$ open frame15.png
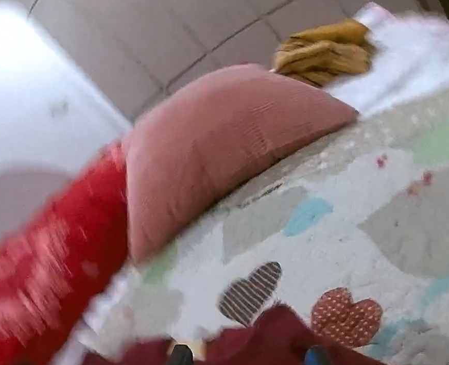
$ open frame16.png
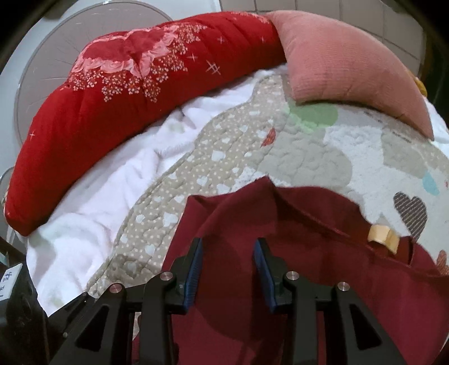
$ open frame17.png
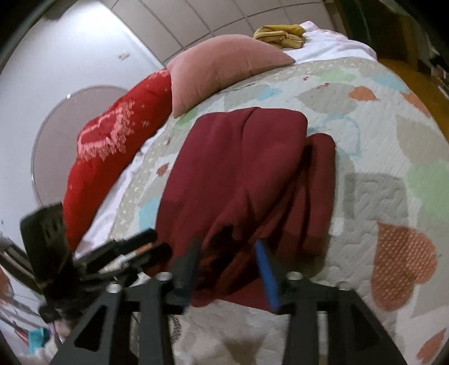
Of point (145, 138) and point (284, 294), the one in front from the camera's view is point (284, 294).
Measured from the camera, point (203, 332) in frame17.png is 16cm away.
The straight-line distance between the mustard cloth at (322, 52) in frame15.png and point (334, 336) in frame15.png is 61cm.
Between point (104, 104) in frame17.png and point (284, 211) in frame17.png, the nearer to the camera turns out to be point (284, 211) in frame17.png.
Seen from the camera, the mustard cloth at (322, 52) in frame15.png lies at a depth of 64cm.
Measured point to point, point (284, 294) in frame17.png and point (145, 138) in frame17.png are 65cm apart.
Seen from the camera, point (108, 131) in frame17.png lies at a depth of 51cm.
